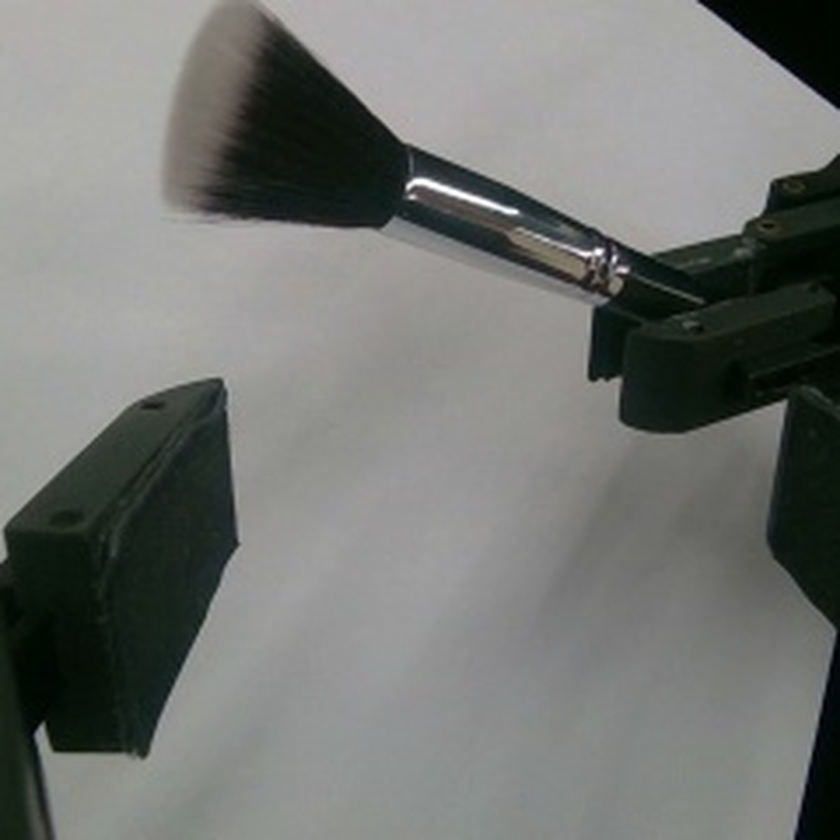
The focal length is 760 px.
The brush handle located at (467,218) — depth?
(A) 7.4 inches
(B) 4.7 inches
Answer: (B)
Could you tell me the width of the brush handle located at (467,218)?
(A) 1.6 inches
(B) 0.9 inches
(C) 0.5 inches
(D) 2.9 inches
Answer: (C)
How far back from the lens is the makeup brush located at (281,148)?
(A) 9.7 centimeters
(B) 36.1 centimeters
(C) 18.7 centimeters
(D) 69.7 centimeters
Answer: (A)
